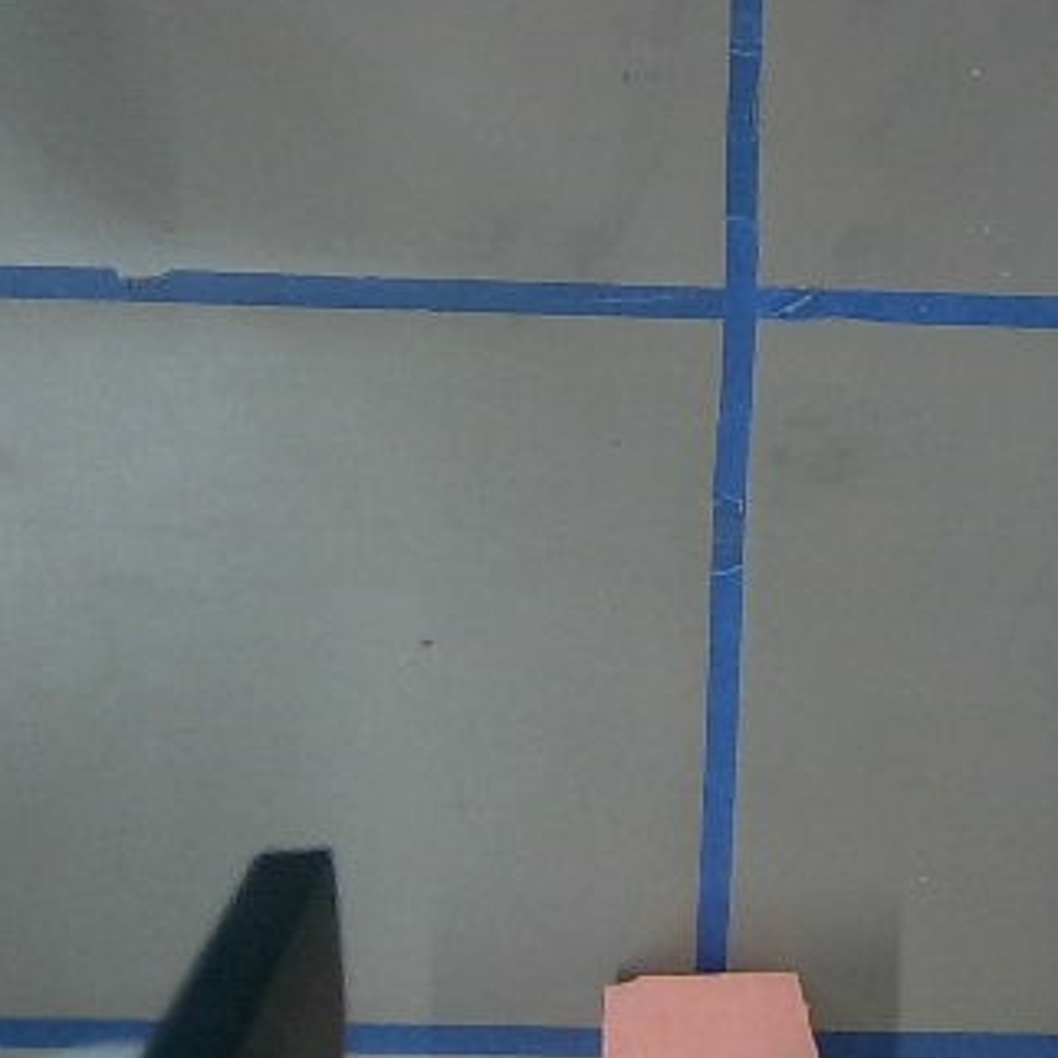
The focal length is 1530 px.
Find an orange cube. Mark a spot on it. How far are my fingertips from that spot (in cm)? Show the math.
Where the fingertips would meet: pixel (792, 875), depth ~ 16.0 cm
Orange cube: pixel (691, 1046), depth ~ 44.4 cm
Forward = object depth - fingertip depth = 44.4 - 16.0 = 28.4 cm
Right of the fingertips ~ -0.9 cm
Down from the fingertips ~ 15.2 cm
Total distance = sqrt(forward**2 + right**2 + down**2) = sqrt(28.4**2 + (-0.9)**2 + 15.2**2) = 32.2 cm
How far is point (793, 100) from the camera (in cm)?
46.8
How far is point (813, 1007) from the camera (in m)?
0.49
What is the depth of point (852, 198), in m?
0.47
